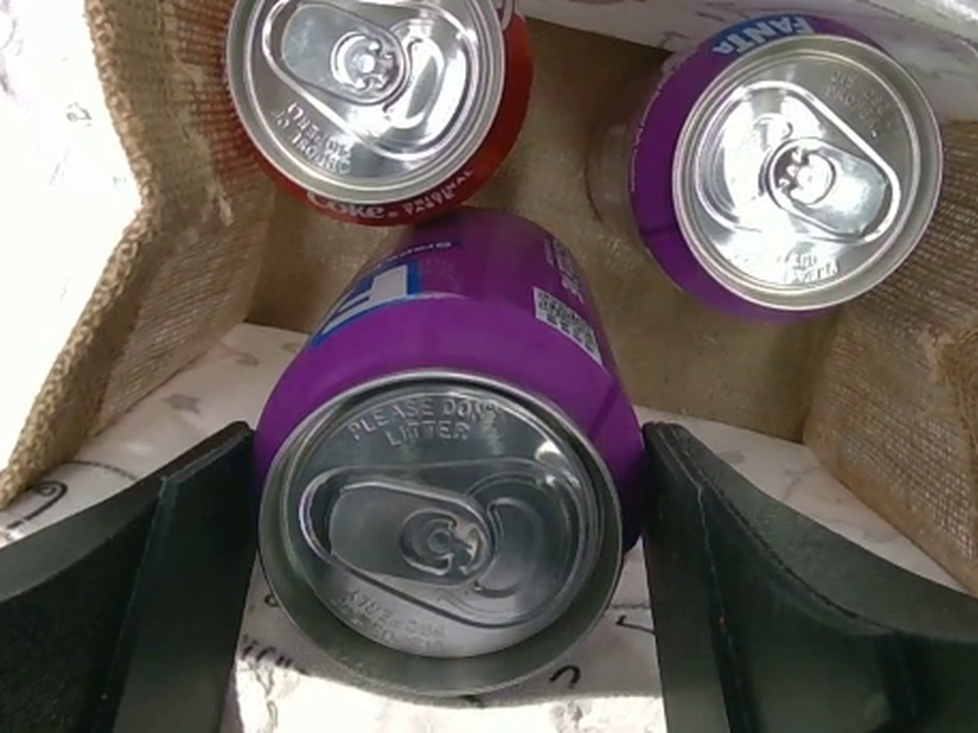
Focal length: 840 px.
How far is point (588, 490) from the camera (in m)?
0.119
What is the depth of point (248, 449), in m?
0.136
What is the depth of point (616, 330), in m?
0.289
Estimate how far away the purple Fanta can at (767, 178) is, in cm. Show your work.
Real size ≈ 6.0 cm
Opposite edges: (675, 283), (880, 51)
Size in the image = √((880 - 675)² + (283 - 51)²) = 310 px
Depth = focal length · real size / size in the image = 840 · 6.0 / 310 = 16.3 cm
